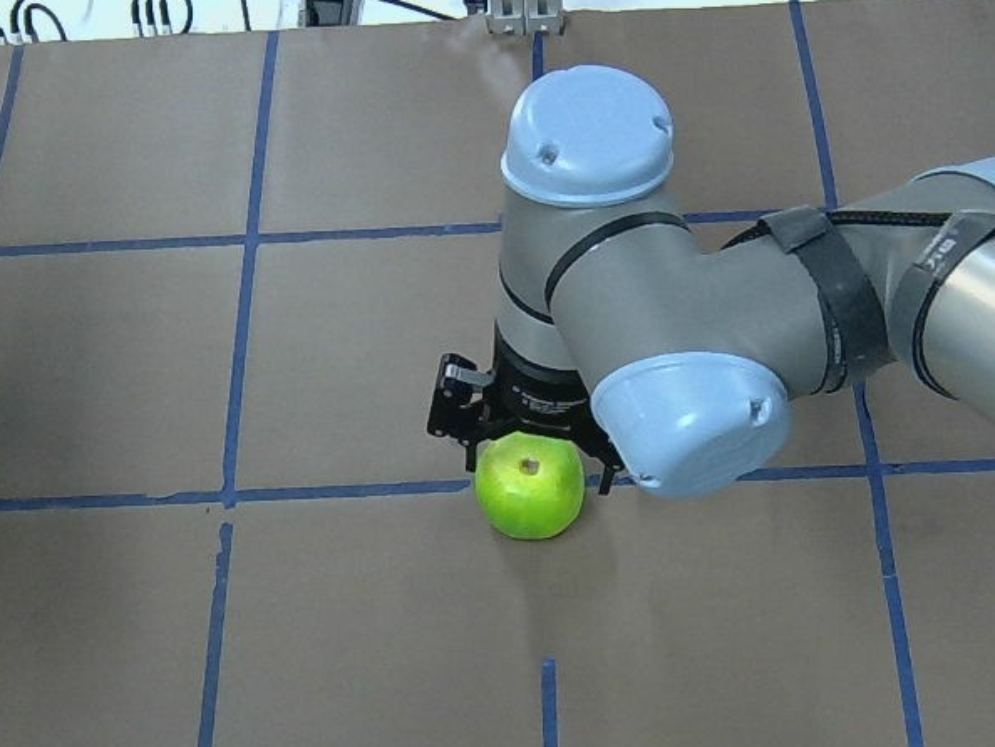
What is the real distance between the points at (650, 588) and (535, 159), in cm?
39.7
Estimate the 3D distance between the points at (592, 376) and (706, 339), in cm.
5.6
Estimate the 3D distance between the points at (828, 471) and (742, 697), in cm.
18.7
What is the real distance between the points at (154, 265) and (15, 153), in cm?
19.1
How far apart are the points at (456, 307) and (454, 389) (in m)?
0.249
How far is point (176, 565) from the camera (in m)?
0.873
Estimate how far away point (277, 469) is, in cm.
90.2
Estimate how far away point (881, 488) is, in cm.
86.7
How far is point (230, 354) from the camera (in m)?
0.947
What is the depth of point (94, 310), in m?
0.974
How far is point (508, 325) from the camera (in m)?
0.634
